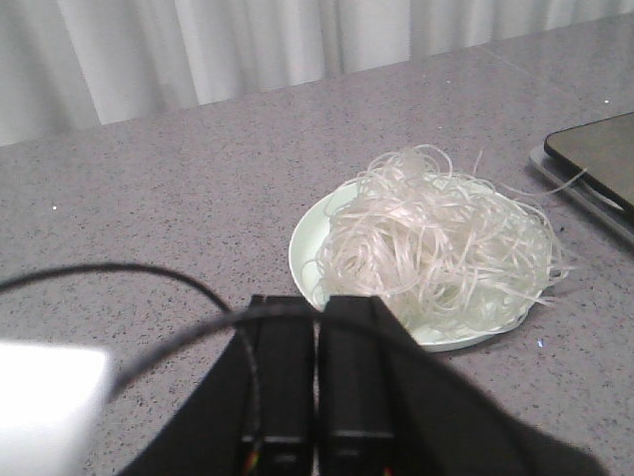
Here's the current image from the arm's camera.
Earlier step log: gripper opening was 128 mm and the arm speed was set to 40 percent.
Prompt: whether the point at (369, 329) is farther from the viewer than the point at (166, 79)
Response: nope

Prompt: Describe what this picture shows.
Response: A pale plate heaped with thin, translucent, noodle-like strands sits on a speckled grey-brown surface, with a dark gripper and blurry black cables in the foreground.

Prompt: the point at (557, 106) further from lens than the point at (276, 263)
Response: yep

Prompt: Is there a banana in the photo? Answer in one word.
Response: No

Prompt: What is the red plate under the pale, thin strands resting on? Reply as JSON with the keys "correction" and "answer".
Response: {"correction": "The plate is not red; it is a pale whitish green.", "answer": "a speckled grey-brown surface"}

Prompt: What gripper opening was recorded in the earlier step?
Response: The recorded gripper opening was 128 mm.

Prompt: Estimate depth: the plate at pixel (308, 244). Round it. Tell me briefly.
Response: 39 cm, roughly.

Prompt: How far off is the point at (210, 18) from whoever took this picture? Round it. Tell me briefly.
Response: 58 cm.

